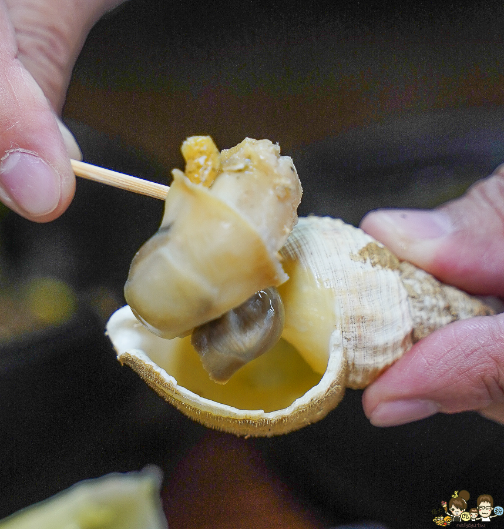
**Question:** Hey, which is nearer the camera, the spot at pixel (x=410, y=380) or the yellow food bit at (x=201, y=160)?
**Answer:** The yellow food bit at (x=201, y=160)

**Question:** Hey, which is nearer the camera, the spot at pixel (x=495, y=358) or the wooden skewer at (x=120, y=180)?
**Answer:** The wooden skewer at (x=120, y=180)

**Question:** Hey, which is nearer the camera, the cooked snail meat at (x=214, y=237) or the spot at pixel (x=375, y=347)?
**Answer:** The cooked snail meat at (x=214, y=237)

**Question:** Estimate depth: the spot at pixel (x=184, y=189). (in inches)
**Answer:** Around 5.5 inches

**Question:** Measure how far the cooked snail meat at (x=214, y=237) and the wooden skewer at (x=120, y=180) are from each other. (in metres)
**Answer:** Around 0.034 metres

